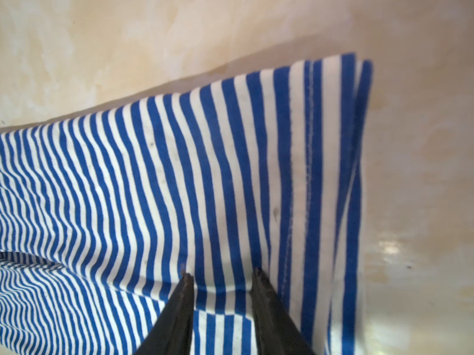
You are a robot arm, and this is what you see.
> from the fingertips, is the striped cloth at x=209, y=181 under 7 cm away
yes
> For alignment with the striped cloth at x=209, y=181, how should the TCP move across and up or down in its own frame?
left 0.8 cm; up 4.4 cm
